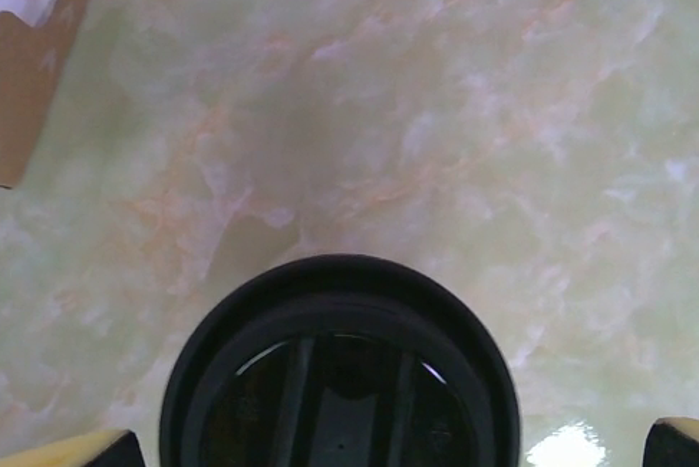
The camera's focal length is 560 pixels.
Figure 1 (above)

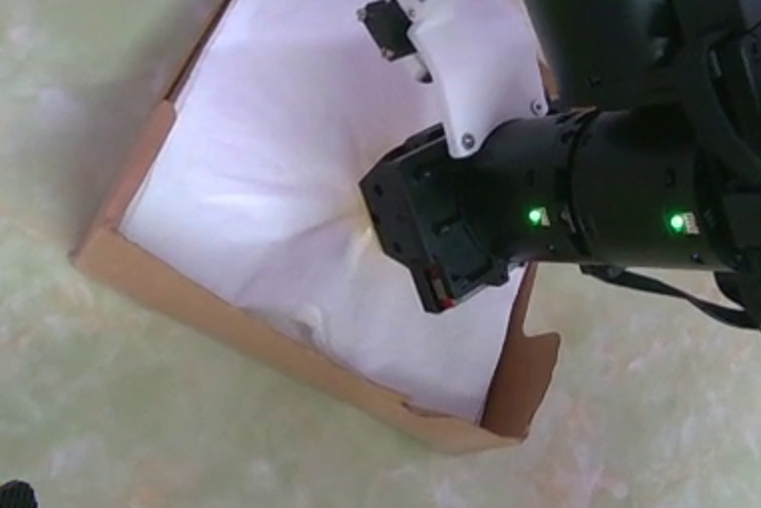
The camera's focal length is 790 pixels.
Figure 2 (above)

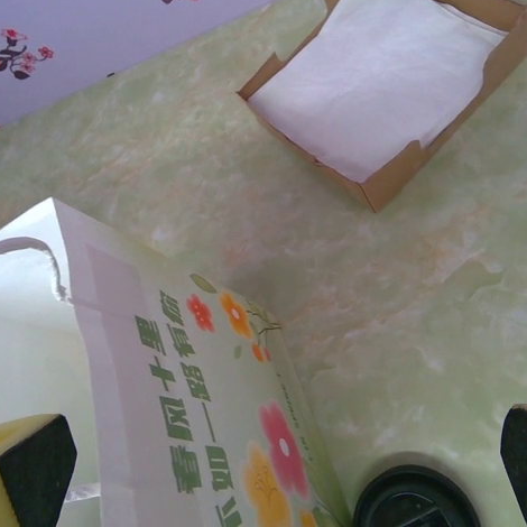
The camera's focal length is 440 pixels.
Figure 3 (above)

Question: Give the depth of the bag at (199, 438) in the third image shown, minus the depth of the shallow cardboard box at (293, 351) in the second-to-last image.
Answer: -11.1 cm

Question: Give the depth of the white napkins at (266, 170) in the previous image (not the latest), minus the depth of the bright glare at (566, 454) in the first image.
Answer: 11.6 cm

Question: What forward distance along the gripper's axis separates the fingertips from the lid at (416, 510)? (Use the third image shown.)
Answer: 13.4 cm

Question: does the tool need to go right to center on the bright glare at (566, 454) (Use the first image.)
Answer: yes

